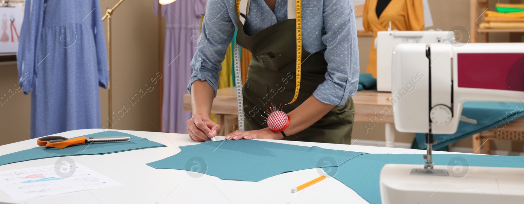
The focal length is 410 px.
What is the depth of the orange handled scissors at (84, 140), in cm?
129.7
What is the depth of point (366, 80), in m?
2.873
